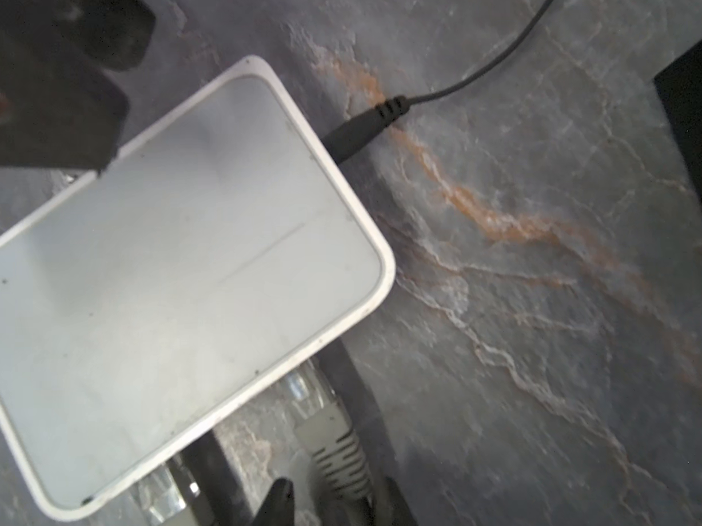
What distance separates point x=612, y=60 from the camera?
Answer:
0.122 m
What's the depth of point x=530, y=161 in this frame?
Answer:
0.118 m
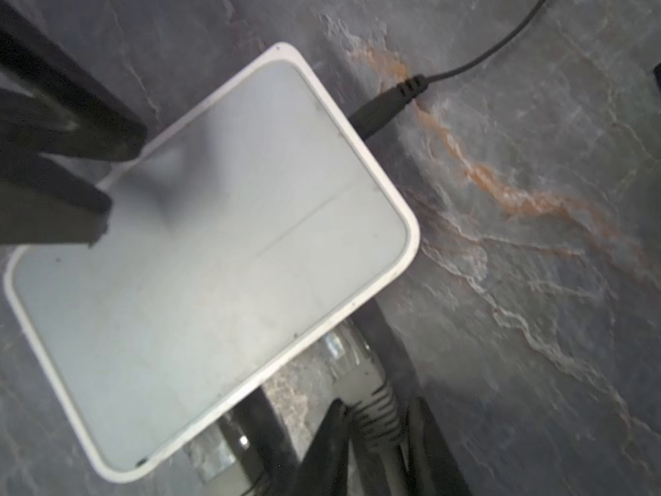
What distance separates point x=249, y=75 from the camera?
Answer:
0.096 m
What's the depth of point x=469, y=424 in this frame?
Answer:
0.097 m
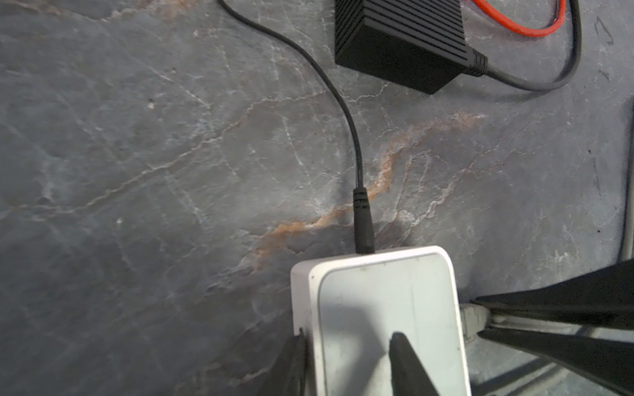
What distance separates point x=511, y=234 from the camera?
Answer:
0.172 m
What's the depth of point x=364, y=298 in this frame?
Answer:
0.098 m
